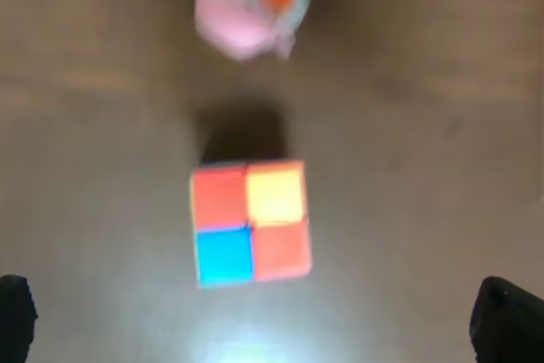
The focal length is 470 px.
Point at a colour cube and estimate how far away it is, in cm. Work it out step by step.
Pixel: (249, 203)
Endpoints: (245, 165), (256, 281)
Apparent size = √((256 - 245)² + (281 - 165)²) = 117 px
Physical size ≈ 5.1 cm
Depth = focal length × physical size / apparent size = 470 × 5.1 / 117 = 20.5 cm
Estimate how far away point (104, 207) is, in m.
0.25
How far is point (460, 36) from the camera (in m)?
0.26
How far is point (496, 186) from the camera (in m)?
0.26
